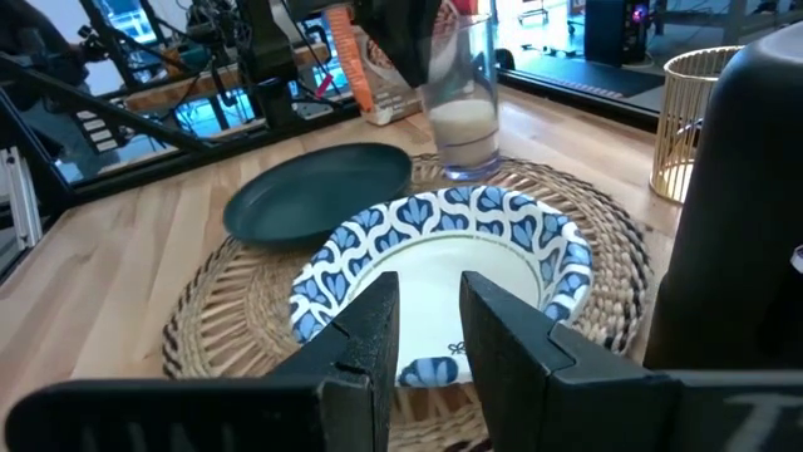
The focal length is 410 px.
- Do I correct left or right to get aligned with the bowl seen at (438,271)?
A: left
B: right
- B
- Teleop check — nudging the hand 300 millimetres forward, would it still be short of the bowl seen at (438,271)?
A: No
B: Yes
- A
